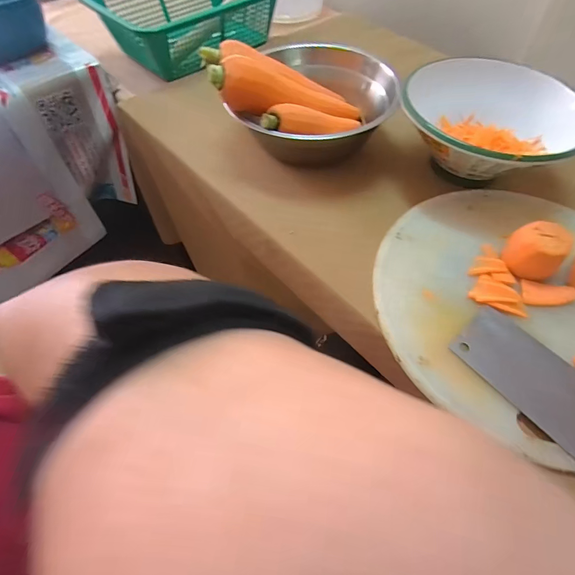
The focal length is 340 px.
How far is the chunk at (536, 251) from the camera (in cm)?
38.8
